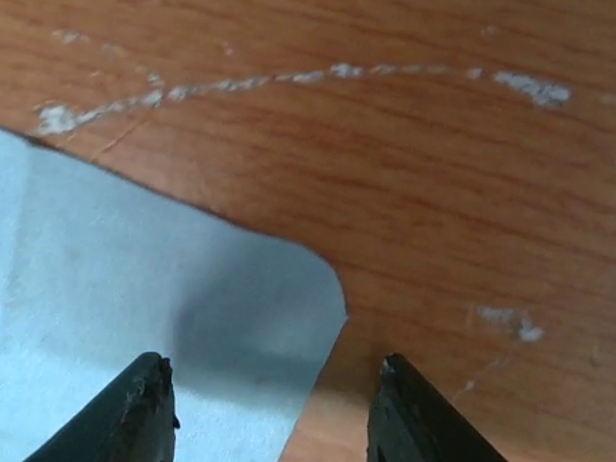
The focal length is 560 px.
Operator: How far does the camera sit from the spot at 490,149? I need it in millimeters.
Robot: It's roughly 84 millimeters from the lens.
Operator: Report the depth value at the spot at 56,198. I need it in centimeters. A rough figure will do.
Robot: Looks like 9 centimeters.
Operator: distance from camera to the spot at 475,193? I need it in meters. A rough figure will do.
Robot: The depth is 0.09 meters.
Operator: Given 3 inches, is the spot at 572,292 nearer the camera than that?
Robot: nope
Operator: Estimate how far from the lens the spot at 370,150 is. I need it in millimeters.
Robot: 85 millimeters, roughly.
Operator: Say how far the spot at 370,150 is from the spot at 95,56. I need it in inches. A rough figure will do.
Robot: roughly 2 inches
